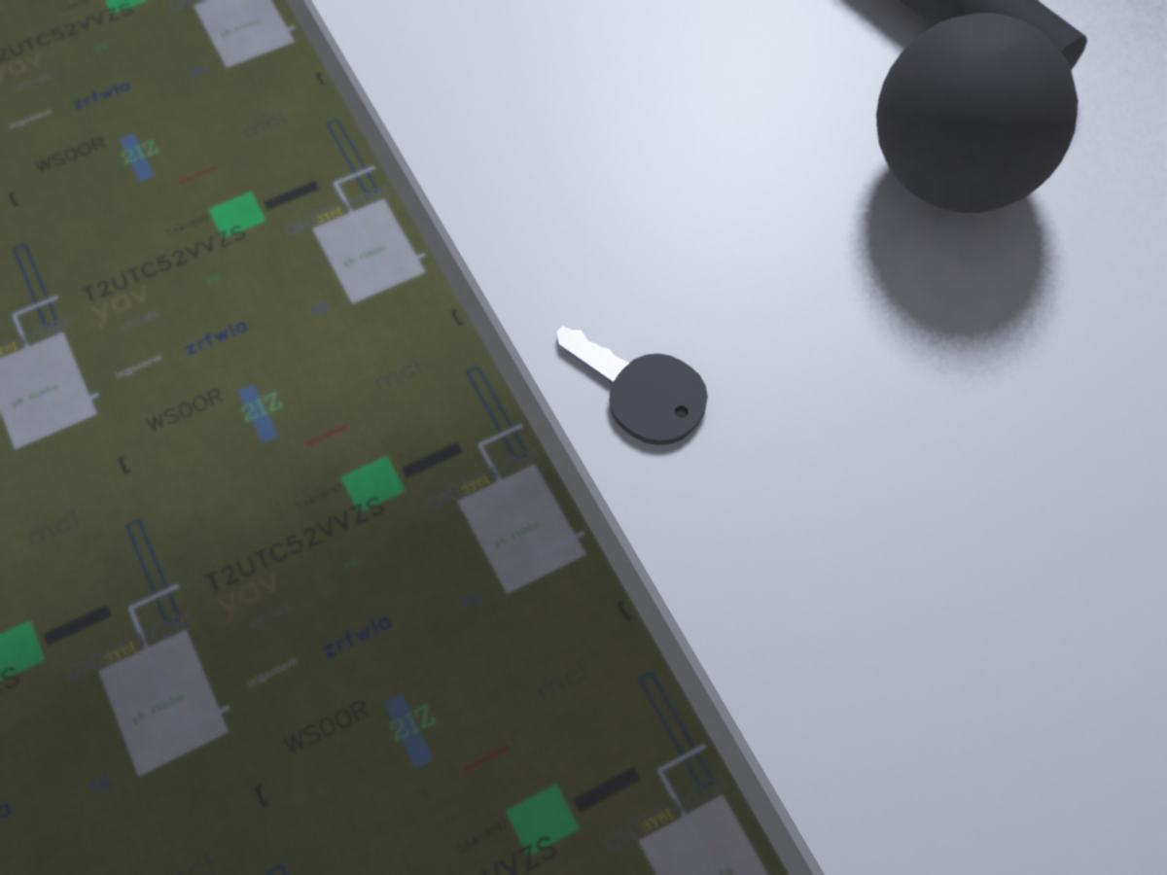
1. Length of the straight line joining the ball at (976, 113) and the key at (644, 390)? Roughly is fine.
12 centimeters
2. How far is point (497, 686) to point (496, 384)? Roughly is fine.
32 centimeters
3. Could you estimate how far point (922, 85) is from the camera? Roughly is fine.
37 centimeters
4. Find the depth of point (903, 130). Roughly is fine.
37 centimeters
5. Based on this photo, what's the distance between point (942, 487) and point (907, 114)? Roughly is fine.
11 centimeters
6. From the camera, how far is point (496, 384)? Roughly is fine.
136 centimeters
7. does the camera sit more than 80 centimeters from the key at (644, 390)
nope
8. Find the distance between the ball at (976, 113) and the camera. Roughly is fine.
36 centimeters
